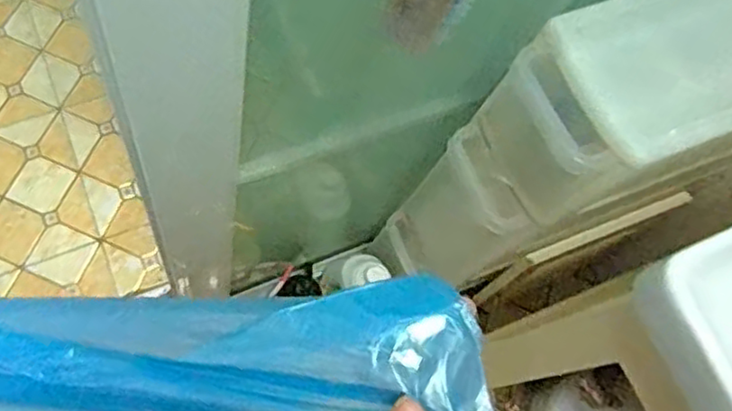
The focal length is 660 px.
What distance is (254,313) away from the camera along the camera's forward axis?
33.2 cm

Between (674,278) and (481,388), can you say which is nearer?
(481,388)

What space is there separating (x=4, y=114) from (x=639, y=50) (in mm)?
1223

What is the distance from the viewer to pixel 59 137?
1303 millimetres

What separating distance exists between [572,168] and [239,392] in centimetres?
37.0

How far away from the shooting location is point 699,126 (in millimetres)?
548

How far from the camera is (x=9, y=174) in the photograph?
1.267 m

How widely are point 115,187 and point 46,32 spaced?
0.401 metres

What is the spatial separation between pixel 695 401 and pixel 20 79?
133.2 centimetres

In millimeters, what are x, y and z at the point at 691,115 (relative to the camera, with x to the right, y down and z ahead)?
(252, -72, 547)

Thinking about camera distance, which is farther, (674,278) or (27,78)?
(27,78)

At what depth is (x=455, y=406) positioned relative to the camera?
0.309m

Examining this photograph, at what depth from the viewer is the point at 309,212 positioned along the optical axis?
113.9 cm

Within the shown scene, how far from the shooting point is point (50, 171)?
127.7 centimetres

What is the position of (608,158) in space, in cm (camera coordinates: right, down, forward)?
(19.2, -4.0, 55.6)

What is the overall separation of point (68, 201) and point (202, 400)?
107.1 centimetres

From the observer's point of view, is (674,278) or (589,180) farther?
(589,180)

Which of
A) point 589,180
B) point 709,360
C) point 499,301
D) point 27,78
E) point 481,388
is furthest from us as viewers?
point 27,78

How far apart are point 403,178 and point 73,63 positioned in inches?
30.80

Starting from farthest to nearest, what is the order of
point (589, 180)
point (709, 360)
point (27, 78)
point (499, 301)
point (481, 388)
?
point (27, 78) → point (499, 301) → point (589, 180) → point (709, 360) → point (481, 388)

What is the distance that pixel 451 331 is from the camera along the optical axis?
316 millimetres

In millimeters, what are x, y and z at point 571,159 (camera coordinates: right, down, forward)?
(171, -41, 585)

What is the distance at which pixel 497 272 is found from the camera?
1047mm
